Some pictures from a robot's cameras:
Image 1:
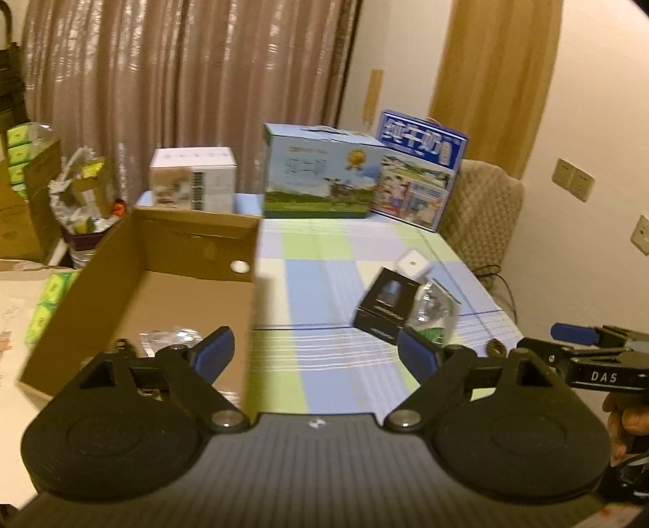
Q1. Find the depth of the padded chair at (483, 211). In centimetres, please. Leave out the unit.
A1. 91.8

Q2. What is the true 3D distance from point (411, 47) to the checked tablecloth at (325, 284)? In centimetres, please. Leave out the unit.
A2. 82.3

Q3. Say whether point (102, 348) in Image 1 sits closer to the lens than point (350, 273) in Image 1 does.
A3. yes

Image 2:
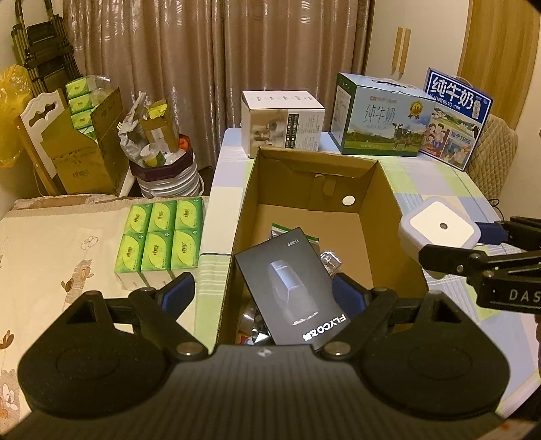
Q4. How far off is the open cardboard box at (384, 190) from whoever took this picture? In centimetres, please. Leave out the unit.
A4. 36.6

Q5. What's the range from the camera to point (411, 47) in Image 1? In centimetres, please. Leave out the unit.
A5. 78.1

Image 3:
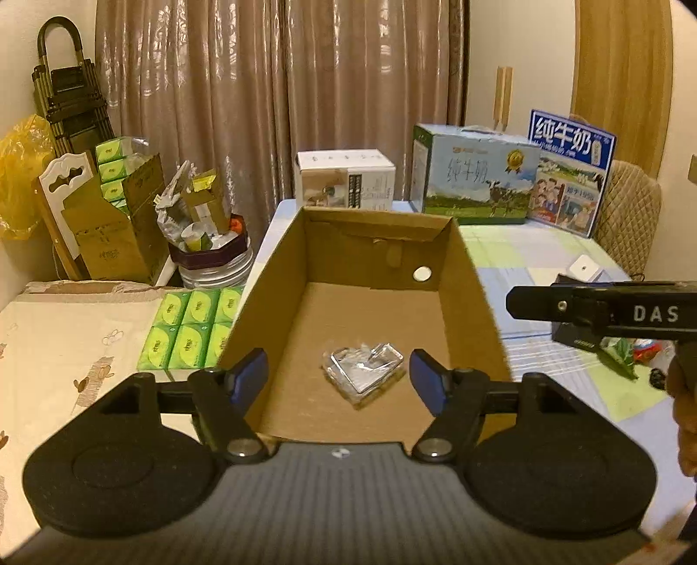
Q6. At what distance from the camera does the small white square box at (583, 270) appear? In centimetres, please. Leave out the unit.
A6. 48.1

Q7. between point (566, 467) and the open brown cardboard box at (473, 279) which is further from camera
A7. open brown cardboard box at (473, 279)

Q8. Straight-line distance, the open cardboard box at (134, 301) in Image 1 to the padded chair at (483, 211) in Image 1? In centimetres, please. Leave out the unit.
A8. 101.8

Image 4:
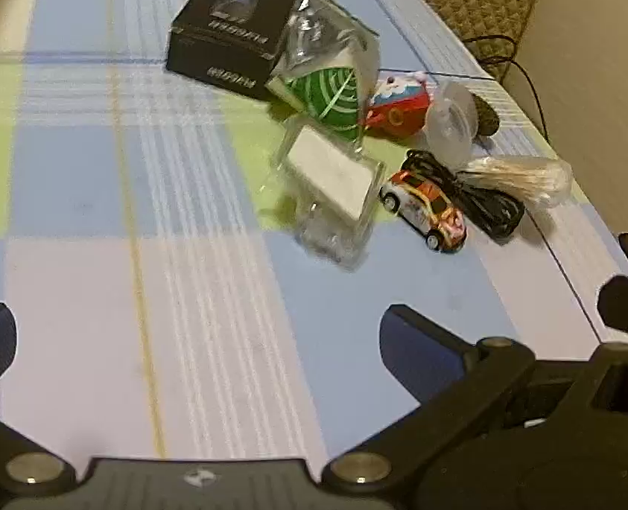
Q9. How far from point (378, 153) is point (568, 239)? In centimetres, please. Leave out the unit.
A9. 17.4

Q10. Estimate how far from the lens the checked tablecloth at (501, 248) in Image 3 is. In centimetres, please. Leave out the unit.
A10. 60.9

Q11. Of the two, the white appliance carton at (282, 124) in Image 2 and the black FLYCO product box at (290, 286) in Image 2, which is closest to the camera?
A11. black FLYCO product box

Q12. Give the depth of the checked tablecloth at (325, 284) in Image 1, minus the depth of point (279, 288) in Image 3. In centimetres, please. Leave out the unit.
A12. 18.4

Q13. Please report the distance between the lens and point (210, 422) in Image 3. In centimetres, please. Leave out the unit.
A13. 6.8

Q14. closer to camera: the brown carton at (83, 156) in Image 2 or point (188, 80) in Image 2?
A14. brown carton at (83, 156) in Image 2

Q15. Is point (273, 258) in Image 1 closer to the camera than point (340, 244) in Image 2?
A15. no

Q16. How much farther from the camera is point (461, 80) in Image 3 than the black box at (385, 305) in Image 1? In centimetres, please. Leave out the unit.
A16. 79.2

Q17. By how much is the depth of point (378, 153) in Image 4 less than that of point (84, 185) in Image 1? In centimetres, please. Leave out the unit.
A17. 42.1

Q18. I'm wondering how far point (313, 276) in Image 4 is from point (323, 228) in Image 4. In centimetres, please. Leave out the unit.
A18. 2.8

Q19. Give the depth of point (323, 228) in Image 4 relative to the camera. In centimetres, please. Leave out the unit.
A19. 32.0

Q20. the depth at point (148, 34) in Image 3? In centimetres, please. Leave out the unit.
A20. 106.3

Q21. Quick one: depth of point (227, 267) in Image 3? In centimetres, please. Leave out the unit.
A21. 108.9

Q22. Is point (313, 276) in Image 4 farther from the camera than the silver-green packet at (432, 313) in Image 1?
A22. no

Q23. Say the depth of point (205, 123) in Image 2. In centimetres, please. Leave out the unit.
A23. 153.2

